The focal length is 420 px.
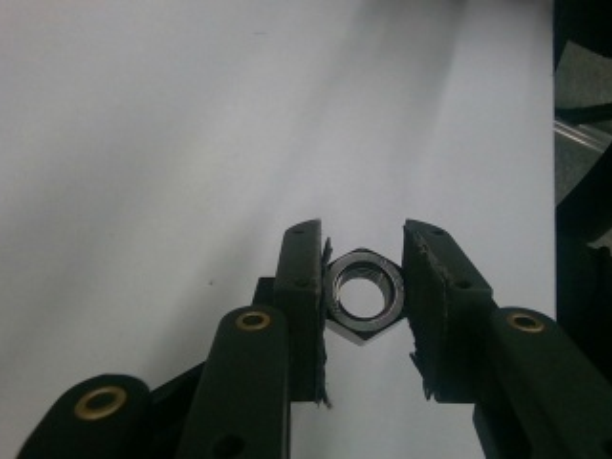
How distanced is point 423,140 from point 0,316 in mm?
173

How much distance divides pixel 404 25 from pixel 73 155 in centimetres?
18.1

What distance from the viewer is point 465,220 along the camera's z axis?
17.8cm

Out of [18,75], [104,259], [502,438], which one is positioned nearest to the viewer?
[502,438]

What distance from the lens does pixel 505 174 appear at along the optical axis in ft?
0.641

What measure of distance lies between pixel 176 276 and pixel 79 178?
0.050m

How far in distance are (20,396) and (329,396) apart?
8.8cm

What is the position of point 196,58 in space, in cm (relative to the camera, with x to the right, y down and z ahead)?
(-4.8, -7.5, 18.4)

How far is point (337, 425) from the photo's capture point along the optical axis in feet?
0.429

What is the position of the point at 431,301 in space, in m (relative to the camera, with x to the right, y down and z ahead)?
(0.024, 0.014, 0.078)

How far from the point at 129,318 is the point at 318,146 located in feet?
0.325

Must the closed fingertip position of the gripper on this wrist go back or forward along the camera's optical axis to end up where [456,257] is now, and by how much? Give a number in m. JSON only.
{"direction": "back", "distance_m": 0.031}

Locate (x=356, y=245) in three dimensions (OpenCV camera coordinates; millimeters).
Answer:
(20, 6, 161)

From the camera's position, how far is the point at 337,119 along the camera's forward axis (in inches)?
7.37

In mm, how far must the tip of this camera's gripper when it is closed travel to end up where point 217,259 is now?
57

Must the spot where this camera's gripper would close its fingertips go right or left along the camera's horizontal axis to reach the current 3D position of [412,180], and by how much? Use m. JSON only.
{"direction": "right", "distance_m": 0.032}

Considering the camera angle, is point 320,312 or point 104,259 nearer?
point 320,312

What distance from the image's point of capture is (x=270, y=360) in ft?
0.201

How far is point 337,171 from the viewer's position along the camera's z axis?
174 millimetres

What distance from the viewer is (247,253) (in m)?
0.150

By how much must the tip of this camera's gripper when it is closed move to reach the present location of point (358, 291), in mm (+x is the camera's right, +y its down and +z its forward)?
(4, 15, 36)

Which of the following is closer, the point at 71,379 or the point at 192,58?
the point at 71,379

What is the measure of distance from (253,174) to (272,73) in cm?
5.7

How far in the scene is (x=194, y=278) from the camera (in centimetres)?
14.1

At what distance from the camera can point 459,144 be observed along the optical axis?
0.648 feet

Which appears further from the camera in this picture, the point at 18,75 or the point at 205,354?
the point at 18,75

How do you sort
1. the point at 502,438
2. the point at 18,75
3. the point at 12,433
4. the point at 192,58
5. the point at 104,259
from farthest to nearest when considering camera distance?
the point at 192,58
the point at 18,75
the point at 104,259
the point at 12,433
the point at 502,438
